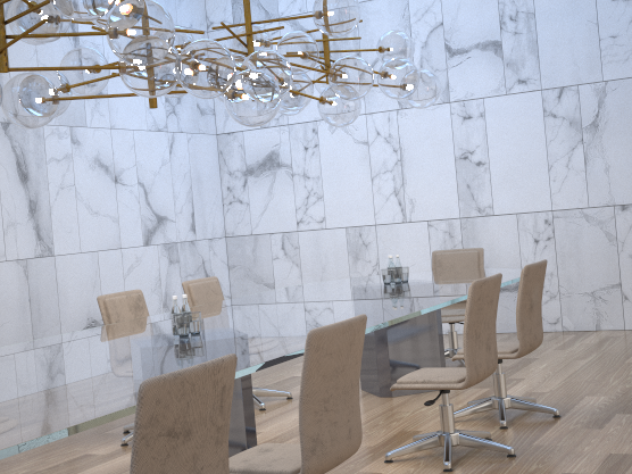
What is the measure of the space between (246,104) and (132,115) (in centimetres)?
619

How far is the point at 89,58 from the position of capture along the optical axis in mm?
5605

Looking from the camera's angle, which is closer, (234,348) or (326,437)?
(326,437)

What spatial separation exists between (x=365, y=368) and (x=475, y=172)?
140 inches

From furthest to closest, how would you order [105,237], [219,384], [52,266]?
1. [105,237]
2. [52,266]
3. [219,384]

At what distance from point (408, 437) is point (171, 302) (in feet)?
17.8

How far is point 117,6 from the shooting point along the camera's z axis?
413 cm

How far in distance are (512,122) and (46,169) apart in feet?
15.6

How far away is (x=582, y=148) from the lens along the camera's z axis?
10196 mm

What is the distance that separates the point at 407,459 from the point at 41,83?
284cm

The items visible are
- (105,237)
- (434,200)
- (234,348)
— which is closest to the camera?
(234,348)

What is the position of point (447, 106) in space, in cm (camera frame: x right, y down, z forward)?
(142, -141, 1083)

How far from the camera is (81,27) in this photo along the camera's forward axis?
1014 centimetres

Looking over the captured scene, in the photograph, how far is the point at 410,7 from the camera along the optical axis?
36.0 feet

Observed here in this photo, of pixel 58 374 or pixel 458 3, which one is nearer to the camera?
pixel 58 374

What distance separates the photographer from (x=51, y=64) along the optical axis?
9720 millimetres

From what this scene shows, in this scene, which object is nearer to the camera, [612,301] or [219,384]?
[219,384]

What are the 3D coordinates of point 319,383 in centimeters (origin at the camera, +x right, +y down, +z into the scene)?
(2, 55, 380)

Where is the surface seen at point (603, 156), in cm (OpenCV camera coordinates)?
(288, -81, 1010)

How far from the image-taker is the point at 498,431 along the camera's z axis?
6.18m

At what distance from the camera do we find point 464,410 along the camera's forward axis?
21.5 ft

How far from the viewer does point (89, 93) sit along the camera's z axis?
5.69m

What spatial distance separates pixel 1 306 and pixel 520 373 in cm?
453
